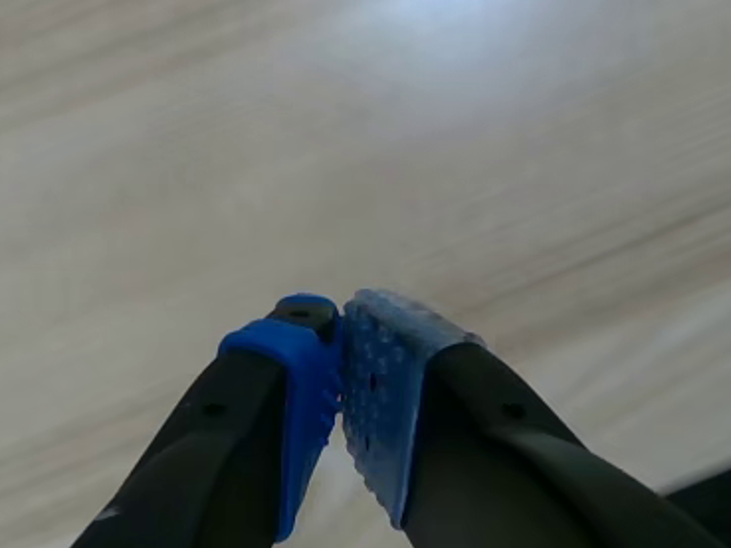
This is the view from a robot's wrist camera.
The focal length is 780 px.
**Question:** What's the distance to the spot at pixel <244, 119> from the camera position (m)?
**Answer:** Approx. 0.168 m

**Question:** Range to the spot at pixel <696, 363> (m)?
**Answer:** Approx. 0.171 m

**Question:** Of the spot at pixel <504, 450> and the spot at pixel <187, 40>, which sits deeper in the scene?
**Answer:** The spot at pixel <187, 40>

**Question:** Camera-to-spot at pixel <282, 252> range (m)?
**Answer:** Approx. 0.166 m

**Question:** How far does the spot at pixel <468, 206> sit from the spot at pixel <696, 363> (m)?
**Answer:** Approx. 0.058 m

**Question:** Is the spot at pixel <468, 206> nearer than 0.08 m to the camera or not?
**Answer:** No

